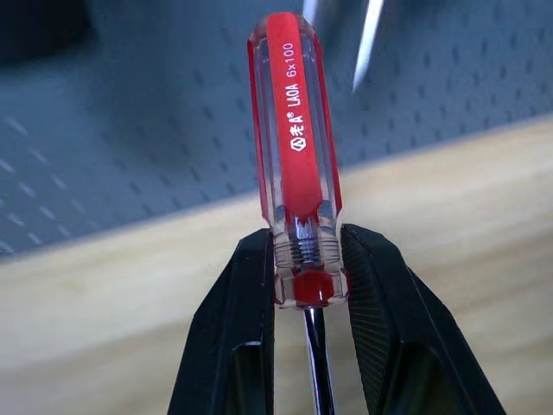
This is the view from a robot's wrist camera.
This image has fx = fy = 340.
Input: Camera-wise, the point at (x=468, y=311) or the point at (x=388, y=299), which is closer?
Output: The point at (x=388, y=299).
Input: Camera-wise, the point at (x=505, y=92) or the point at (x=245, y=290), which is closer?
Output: The point at (x=245, y=290).
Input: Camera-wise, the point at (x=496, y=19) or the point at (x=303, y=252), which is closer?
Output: The point at (x=303, y=252).
